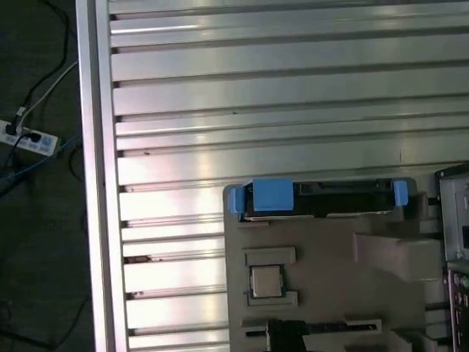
Determine the distance from the slatted metal counter at x=290, y=101 to the flat silver disk at x=332, y=192. Report lengths in cm. Digits only.
=> 19.4
Wider than 2cm? I mean the small square silver chip at x=265, y=281.
=> yes
What's the distance from my viewpoint to the grey plastic holder block at x=403, y=257? Report lengths in cm. Digits only.
=> 23.3
